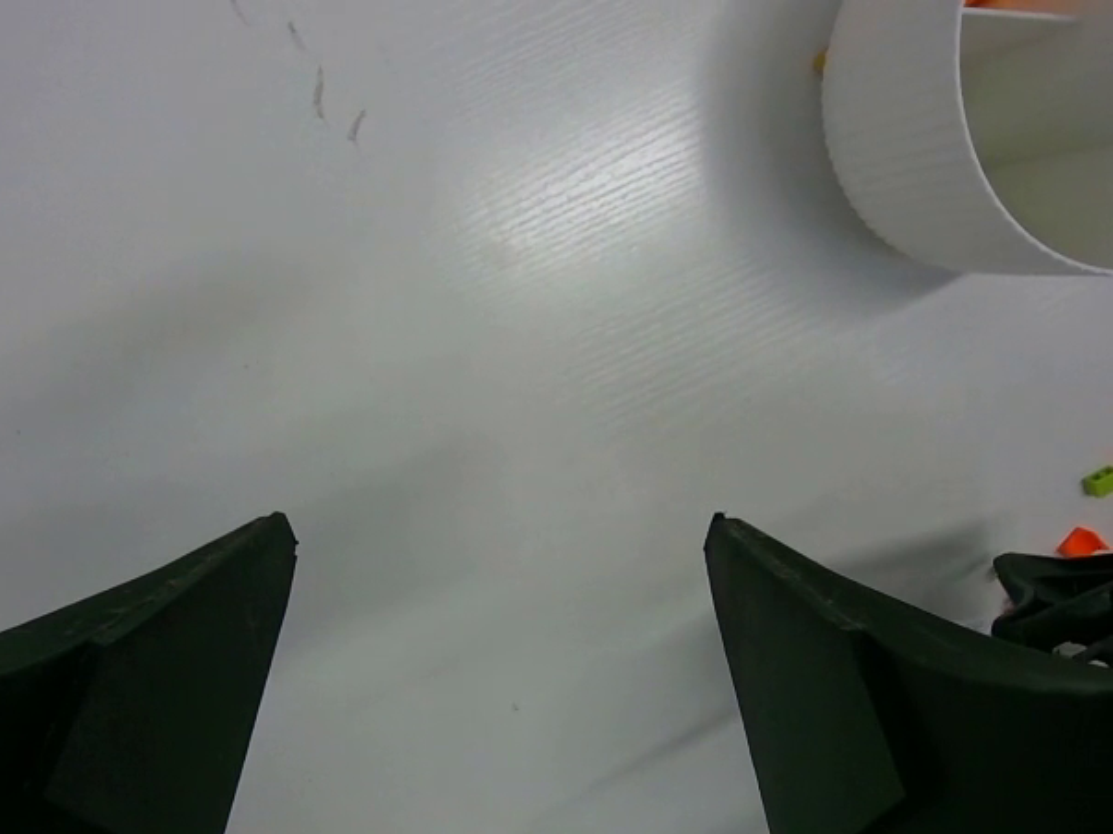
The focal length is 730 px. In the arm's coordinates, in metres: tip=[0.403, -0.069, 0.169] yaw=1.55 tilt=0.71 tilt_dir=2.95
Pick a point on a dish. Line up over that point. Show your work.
Dish: pixel (910, 148)
Going straight down, the gripper lands at: (457, 425)
Offset right in the image ≈ 0.149 m
Offset up in the image ≈ 0.099 m
Image right, in the arm's axes = (cos(yaw), sin(yaw)) = (cos(1.55), sin(1.55)) = (0.021, 1.000)
Image up, in the arm's axes = (-sin(yaw), cos(yaw)) = (-1.000, 0.021)
Move = offset right × image right + offset up × image up = 0.149 × (0.021, 1.000) + 0.099 × (-1.000, 0.021) = (-0.096, 0.151) m
Target = tip + move = (0.403, -0.069) + (-0.096, 0.151) = (0.307, 0.082) m
Length of the move = √((-0.096)² + 0.151²) = 0.179 m
Lined up before the move (within 0.02 m)? 0.179 ≥ 0.02, so no
